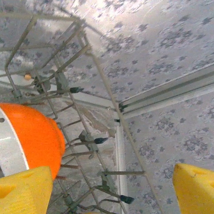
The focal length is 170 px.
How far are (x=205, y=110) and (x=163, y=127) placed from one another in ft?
0.347

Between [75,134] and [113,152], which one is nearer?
[75,134]

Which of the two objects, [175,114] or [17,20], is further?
[175,114]

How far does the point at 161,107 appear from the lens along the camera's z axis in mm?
443

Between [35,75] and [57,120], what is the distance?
0.099m

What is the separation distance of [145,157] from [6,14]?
0.411 meters

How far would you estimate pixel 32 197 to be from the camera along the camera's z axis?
0.241 ft

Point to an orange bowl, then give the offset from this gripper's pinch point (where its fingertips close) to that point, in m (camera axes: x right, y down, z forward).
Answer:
[26, 138], offset (-0.075, -0.007, 0.062)

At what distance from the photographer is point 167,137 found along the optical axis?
41.8cm

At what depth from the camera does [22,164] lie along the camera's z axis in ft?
0.747

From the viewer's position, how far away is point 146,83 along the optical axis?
16.09 inches

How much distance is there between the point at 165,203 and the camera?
0.391 m

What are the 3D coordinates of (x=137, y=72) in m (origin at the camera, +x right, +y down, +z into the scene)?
(0.064, -0.071, 0.361)

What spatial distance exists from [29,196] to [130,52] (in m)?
0.269

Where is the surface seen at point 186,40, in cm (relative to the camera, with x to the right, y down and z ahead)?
(12.5, -10.5, 26.8)

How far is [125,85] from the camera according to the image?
41.3 cm

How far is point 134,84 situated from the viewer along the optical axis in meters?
0.410

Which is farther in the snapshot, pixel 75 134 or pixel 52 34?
pixel 75 134
